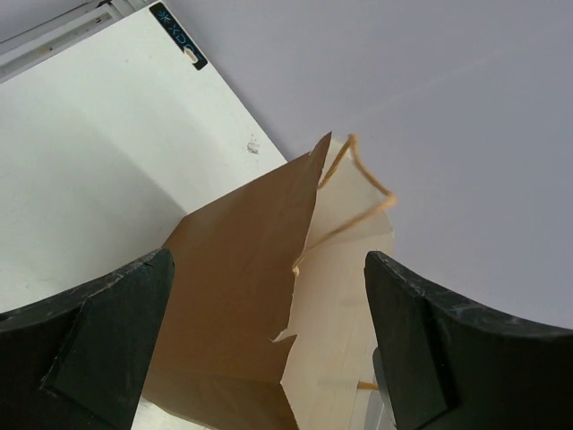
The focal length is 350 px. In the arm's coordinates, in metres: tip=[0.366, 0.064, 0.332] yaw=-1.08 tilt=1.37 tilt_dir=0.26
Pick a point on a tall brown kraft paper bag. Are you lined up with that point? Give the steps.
Tall brown kraft paper bag: pixel (263, 348)
Where the gripper would land, going straight down: (40, 313)
Error right in the picture ≈ 0.058 m
Error up in the picture ≈ -0.034 m
Picture right, in the arm's axes = (cos(yaw), sin(yaw)) = (cos(-1.08), sin(-1.08)) = (0.471, -0.882)
Picture up, in the arm's axes = (-sin(yaw), cos(yaw)) = (0.882, 0.471)
Move = error right * picture right + error up * picture up = 0.058 * (0.471, -0.882) + (-0.034) * (0.882, 0.471) = (-0.003, -0.067) m
Target = tip + move = (0.366, 0.064) + (-0.003, -0.067) = (0.363, -0.003) m
Length of the move = sqrt((-0.003)^2 + (-0.067)^2) = 0.067 m
Lined up (within 0.02 m)? 0.067 >= 0.02, so no
